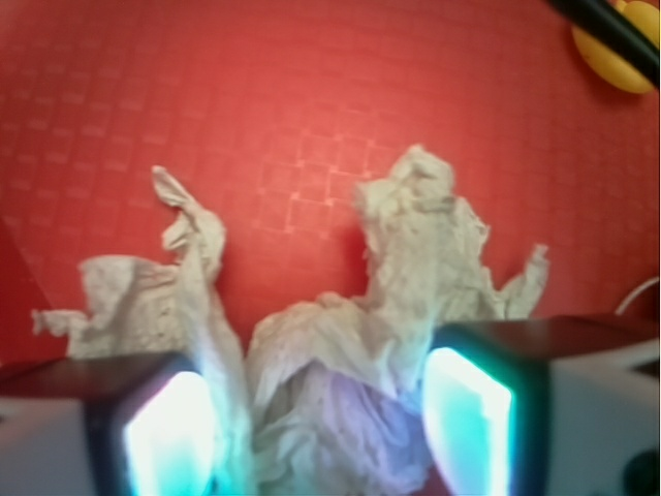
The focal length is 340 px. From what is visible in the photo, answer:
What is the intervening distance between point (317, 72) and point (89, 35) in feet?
0.206

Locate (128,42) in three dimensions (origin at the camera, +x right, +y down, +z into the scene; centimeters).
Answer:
(-4.9, -5.6, 8.5)

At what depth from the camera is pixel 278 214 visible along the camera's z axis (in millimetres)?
83

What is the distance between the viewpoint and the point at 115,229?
3.14 inches

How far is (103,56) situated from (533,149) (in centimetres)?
11.8

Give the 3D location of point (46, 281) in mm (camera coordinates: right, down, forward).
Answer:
(-64, 7, 78)

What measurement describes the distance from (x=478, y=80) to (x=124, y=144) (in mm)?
95

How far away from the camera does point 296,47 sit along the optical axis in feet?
0.287

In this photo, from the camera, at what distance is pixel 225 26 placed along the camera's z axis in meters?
0.087

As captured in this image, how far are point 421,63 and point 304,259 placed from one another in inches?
2.43

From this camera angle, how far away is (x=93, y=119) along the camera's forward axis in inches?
3.24

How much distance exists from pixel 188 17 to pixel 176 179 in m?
0.046

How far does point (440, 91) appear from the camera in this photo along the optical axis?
0.089 meters

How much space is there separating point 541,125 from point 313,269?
75 mm

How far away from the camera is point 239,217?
0.270ft

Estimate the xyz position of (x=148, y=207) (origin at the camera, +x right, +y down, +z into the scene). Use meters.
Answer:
(-0.040, -0.011, 0.081)

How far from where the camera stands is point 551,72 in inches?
3.63

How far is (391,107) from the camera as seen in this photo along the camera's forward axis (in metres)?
0.087
